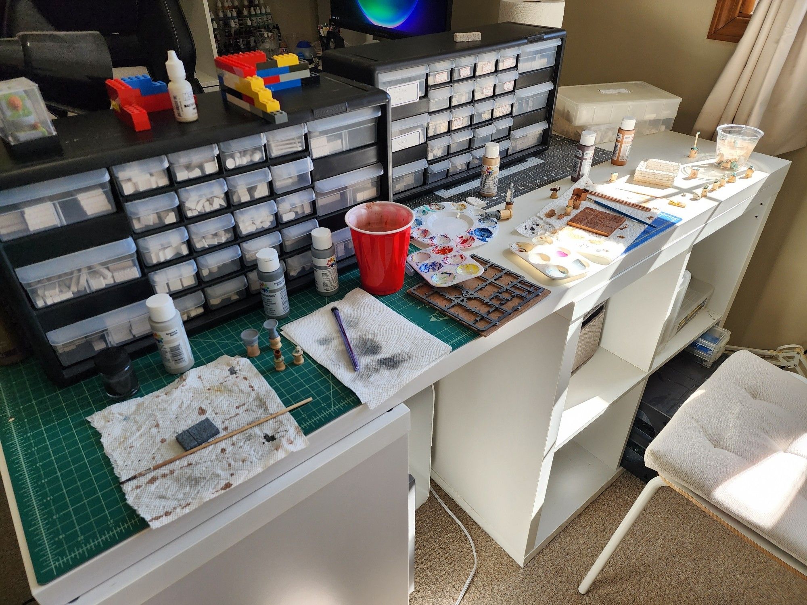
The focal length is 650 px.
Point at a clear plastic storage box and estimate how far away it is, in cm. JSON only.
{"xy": [613, 102], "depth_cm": 144.6}
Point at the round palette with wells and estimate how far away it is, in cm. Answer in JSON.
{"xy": [452, 225], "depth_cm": 115.7}
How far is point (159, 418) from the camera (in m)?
0.79
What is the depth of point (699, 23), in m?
1.51
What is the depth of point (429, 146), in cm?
122.5
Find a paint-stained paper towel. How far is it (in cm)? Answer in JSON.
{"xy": [205, 466], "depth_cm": 73.4}
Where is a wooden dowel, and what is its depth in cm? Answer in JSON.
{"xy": [216, 440], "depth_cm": 76.2}
